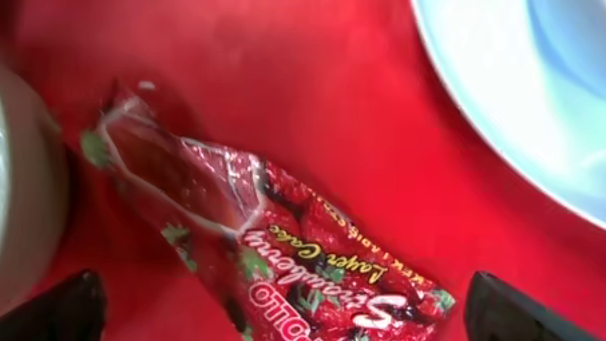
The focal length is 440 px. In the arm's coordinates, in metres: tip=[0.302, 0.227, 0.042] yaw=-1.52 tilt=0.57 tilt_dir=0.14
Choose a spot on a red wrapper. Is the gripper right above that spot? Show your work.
Red wrapper: pixel (335, 312)
Spot straight below the gripper: (293, 259)
Offset right in the image ≈ 0.013 m
Offset up in the image ≈ -0.017 m
Image right, in the arm's axes = (cos(yaw), sin(yaw)) = (cos(-1.52), sin(-1.52)) = (0.051, -0.999)
Image up, in the arm's axes = (-sin(yaw), cos(yaw)) = (0.999, 0.051)
Move = offset right · image right + offset up · image up = 0.013 · (0.051, -0.999) + (-0.017) · (0.999, 0.051) = (-0.016, -0.014) m
New position = tip + move = (0.302, 0.227) + (-0.016, -0.014) = (0.286, 0.213) m
Distance to move = √((-0.016)² + (-0.014)²) = 0.021 m
Lined up (within 0.02 m)? 0.021 ≥ 0.02, so no
